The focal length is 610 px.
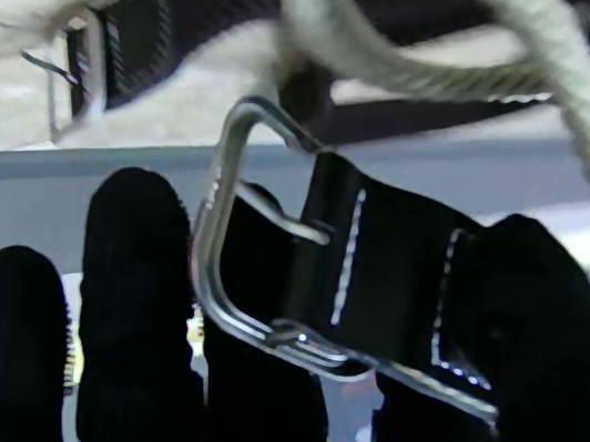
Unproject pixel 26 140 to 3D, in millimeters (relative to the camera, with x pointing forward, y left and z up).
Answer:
(362, 163, 49)

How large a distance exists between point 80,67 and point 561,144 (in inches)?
26.85

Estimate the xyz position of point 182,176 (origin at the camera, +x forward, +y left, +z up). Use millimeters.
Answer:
(455, 86, 33)

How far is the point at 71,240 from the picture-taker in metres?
0.392

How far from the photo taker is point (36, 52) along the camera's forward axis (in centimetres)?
24.1

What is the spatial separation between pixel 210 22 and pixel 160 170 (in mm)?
279

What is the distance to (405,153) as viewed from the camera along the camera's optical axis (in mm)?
603

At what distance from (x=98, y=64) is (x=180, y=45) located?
0.037 m

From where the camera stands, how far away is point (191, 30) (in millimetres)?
180

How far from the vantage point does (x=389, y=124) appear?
0.414 m

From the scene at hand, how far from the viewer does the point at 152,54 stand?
0.189 meters

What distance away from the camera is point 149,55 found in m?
0.190

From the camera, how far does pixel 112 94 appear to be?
0.201 m

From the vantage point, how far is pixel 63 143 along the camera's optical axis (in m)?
0.395

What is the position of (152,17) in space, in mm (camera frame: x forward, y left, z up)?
(189, 44, 62)
